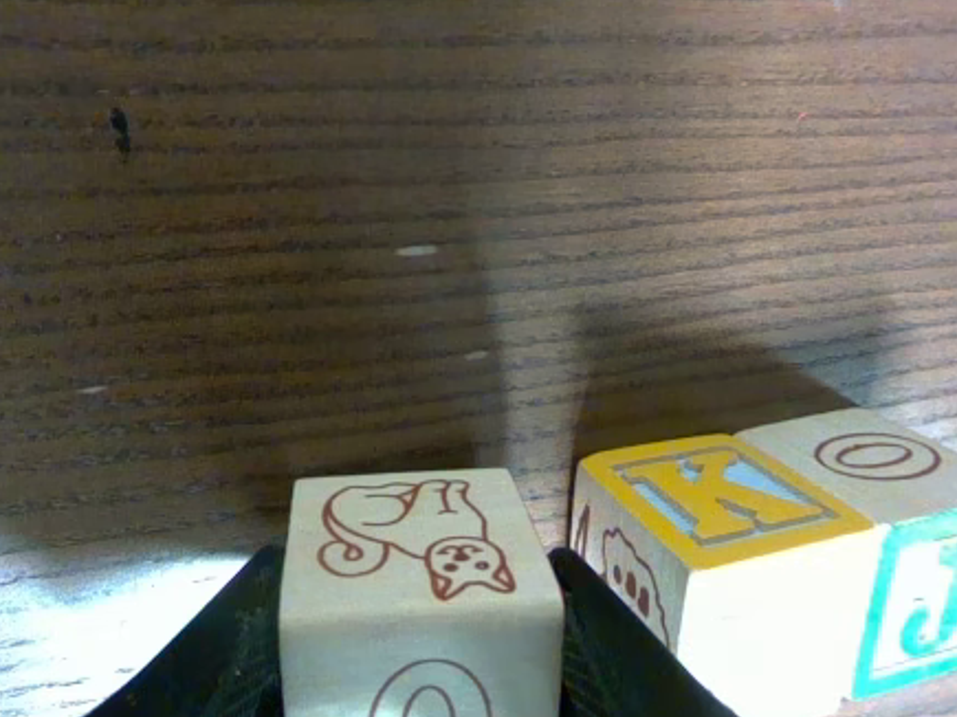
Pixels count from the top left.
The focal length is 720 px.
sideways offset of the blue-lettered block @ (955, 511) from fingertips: right 7.3 centimetres
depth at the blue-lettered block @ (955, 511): 9.4 centimetres
